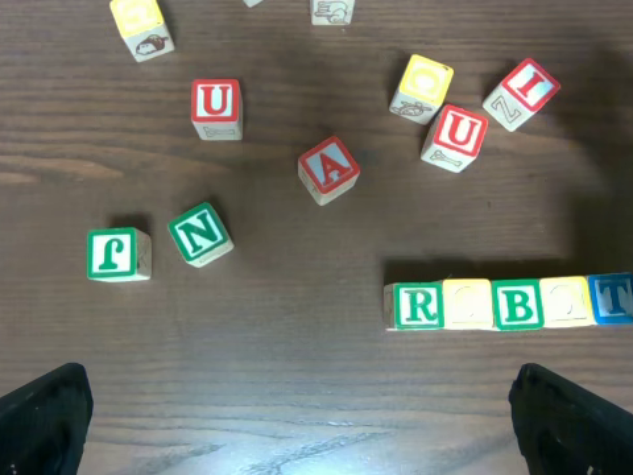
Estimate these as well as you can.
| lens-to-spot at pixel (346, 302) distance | 28.8cm |
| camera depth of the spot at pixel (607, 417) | 7.1cm |
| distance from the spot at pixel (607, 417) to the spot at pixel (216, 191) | 26.0cm |
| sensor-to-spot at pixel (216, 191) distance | 29.5cm |
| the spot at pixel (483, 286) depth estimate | 26.5cm |
